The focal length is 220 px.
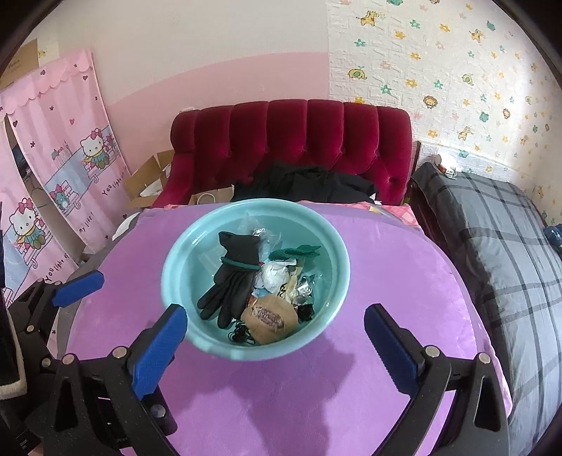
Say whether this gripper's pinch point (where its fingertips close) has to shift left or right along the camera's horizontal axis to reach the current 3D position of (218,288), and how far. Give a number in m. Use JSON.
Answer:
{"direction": "left", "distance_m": 0.087}

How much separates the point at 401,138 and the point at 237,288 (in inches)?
39.65

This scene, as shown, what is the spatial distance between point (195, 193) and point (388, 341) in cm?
112.1

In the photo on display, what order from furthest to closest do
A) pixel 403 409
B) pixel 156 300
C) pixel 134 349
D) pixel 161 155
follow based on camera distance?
pixel 161 155, pixel 156 300, pixel 403 409, pixel 134 349

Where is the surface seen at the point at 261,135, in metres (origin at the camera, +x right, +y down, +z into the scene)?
(-0.073, -0.507, 0.927)

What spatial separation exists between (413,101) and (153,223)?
1.280 m

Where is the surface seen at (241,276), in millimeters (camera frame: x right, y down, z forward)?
(-51, 48, 305)

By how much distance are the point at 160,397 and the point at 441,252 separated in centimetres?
50.1

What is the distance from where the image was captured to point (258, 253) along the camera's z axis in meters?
0.345

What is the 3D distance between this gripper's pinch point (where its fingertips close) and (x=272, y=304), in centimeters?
15.6

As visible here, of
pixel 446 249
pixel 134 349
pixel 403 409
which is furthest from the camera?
pixel 446 249

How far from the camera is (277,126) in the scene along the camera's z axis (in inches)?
35.44

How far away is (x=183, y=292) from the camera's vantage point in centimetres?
30.2

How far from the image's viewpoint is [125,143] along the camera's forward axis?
1.125 meters

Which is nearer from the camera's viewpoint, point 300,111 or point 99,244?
point 300,111

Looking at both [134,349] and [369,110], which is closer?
[134,349]

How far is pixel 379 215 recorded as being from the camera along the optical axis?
0.466m

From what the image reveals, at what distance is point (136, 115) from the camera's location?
0.979m

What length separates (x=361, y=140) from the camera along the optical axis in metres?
0.872

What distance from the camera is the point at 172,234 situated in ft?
1.543

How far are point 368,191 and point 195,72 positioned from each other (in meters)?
1.096

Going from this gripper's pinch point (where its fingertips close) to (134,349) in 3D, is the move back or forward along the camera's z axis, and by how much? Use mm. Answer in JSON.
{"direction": "back", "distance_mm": 59}

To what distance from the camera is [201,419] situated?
0.225 metres

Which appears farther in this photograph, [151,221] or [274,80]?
[274,80]

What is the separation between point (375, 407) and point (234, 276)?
0.936ft

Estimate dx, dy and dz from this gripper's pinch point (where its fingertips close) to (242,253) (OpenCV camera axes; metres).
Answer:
(-0.051, -0.022, 0.174)

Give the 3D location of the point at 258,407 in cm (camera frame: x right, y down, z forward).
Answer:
(-2.6, 23.1, 23.9)
